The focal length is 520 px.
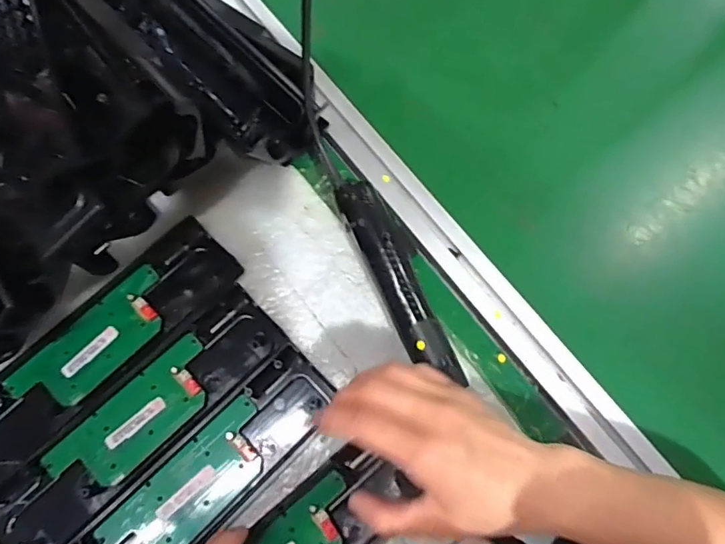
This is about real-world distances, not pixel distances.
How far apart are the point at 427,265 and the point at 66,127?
0.30 metres

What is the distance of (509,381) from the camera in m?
0.44

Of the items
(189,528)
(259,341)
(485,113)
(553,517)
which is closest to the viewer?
(553,517)

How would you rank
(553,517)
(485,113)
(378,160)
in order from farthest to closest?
(485,113) > (378,160) > (553,517)

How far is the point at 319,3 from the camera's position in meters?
0.55

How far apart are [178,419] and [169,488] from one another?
49 millimetres

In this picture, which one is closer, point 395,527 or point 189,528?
point 395,527

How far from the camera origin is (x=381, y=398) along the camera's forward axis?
31.6 centimetres

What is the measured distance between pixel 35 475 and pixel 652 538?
42.0cm

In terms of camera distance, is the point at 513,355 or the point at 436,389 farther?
the point at 513,355

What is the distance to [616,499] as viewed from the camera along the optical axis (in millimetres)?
300

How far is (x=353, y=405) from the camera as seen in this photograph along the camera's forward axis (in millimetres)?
316

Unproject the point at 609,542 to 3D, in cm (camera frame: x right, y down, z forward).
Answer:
(14.1, 15.4, 29.3)

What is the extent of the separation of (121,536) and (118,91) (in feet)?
1.05

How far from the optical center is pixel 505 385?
439mm

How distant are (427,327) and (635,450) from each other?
19.8 centimetres

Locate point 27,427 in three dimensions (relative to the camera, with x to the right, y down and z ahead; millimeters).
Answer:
(-260, 121, 417)

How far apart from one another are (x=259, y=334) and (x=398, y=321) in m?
0.12

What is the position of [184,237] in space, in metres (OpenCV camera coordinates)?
(-0.154, -0.030, 0.458)

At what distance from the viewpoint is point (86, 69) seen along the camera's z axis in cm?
37.1

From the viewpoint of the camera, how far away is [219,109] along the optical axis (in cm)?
47.4

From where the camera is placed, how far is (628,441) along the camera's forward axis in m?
0.42

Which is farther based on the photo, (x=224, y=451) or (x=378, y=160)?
(x=378, y=160)
